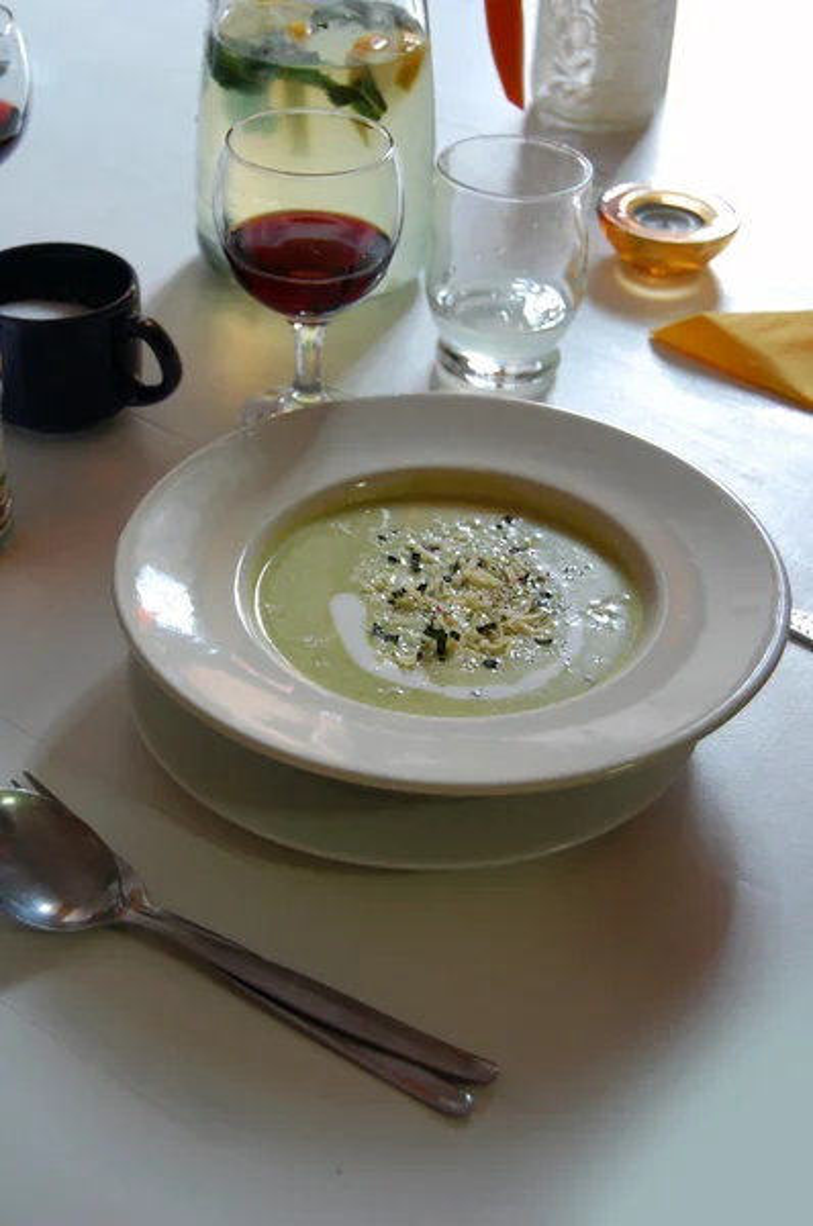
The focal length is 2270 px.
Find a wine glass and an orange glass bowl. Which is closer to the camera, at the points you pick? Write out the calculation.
Wine glass: at (305, 225), depth ≈ 100.0 cm
Orange glass bowl: at (666, 227), depth ≈ 120.7 cm
Depths: 100.0 < 120.7
Answer: wine glass
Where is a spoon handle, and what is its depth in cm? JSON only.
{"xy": [313, 998], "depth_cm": 76.5}
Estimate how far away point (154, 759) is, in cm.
85.4
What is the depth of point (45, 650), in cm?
90.8
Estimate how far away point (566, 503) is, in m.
0.950
